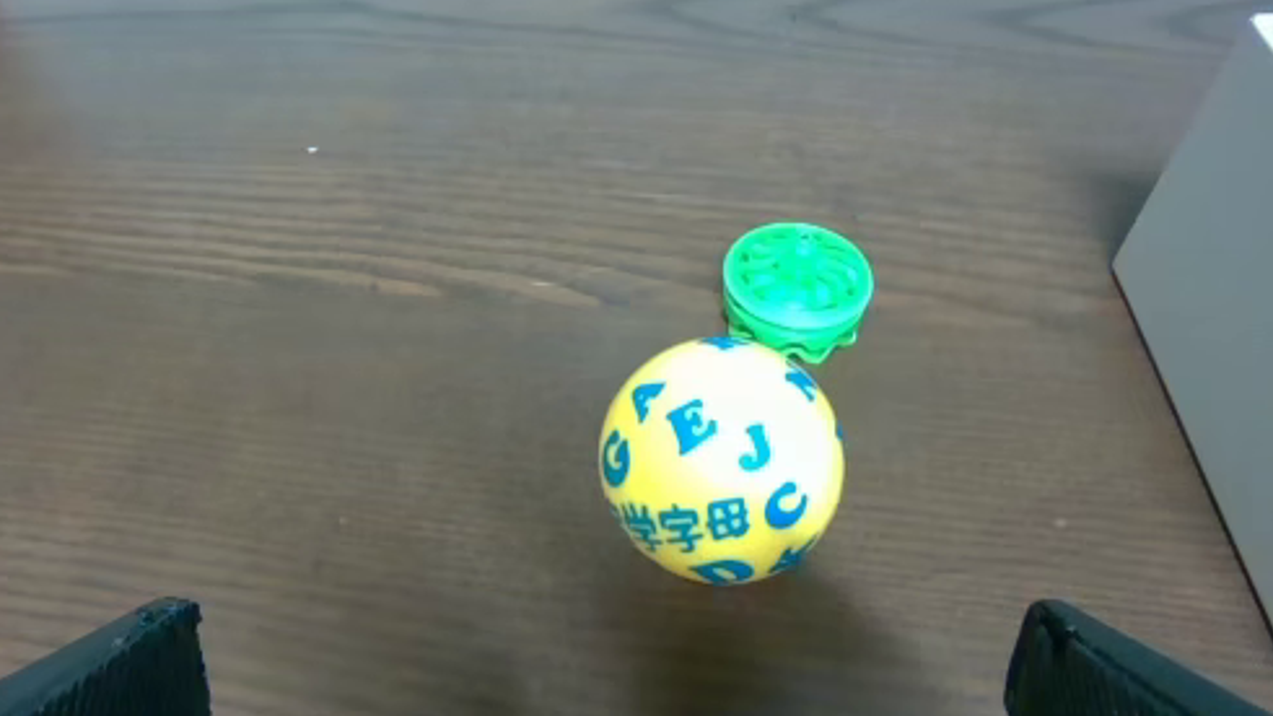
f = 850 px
Query: The ball width? Roughly is fine. Say it as you would aloud.
Result: Sixty-one millimetres.
Query: How far into the scene is the ball, counting from the camera? Roughly is fine. Say it as you would aloud.
Result: Two hundred millimetres.
